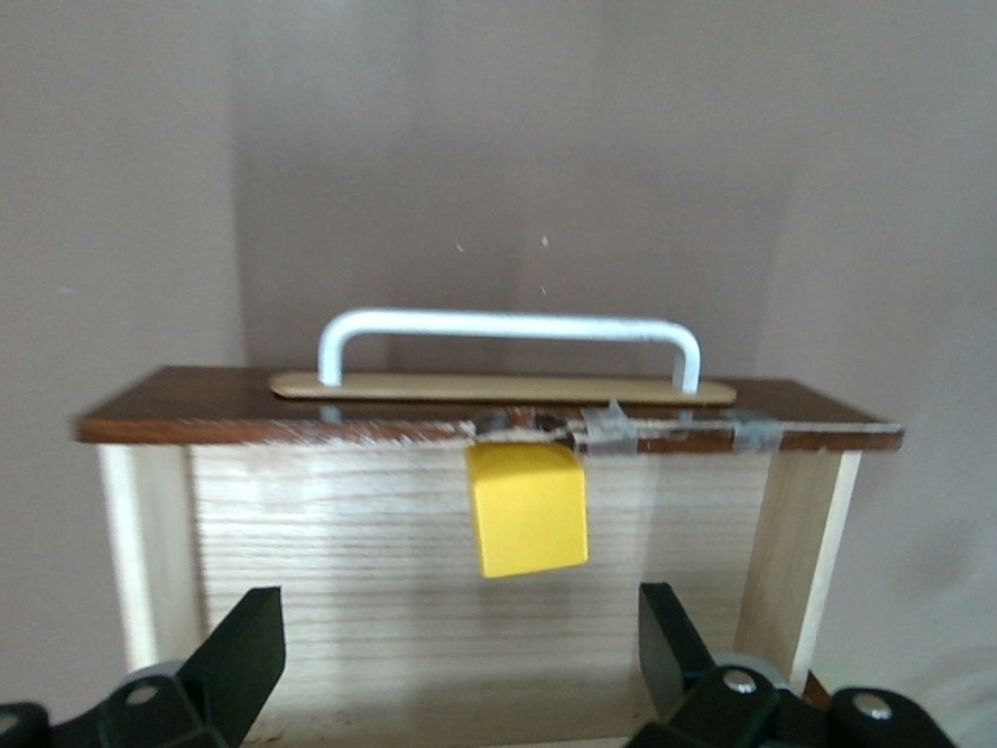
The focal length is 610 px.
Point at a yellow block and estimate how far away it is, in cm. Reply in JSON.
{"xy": [527, 486], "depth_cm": 25.2}
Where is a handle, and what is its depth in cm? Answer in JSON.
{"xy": [354, 323], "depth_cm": 24.3}
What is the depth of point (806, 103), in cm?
37.6
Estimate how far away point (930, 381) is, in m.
0.46
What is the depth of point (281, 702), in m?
0.33
